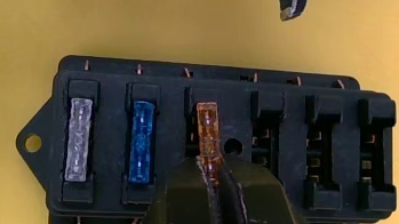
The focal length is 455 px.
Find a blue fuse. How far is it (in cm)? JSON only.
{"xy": [143, 141], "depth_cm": 10.9}
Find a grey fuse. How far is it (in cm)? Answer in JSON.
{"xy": [79, 139], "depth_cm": 10.8}
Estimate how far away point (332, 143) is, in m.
0.119
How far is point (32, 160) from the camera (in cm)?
12.3
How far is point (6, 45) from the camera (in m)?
0.132
